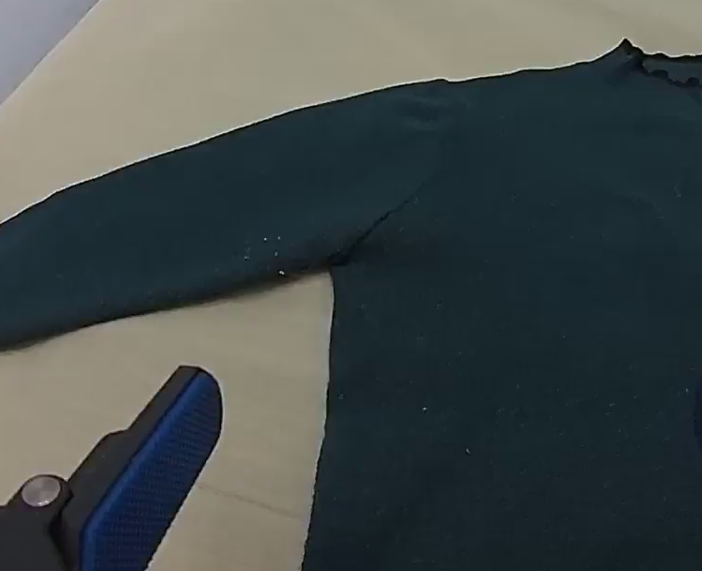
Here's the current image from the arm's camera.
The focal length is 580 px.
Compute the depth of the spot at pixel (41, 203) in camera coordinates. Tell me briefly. Along the camera's viewing axis, the spot at pixel (41, 203) is 38.5 cm out.
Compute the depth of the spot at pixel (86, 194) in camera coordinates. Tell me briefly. Along the camera's viewing axis, the spot at pixel (86, 194) is 38.0 cm out.
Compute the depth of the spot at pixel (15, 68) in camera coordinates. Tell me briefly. Along the camera's viewing axis, the spot at pixel (15, 68) is 133.5 cm out.
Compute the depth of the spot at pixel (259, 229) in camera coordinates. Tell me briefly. Along the camera's viewing axis, the spot at pixel (259, 229) is 33.0 cm out.
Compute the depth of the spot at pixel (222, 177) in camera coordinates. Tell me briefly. Along the camera's viewing axis, the spot at pixel (222, 177) is 36.4 cm out.
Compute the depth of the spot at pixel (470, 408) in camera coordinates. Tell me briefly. Along the camera's viewing axis, the spot at pixel (470, 408) is 23.8 cm out.
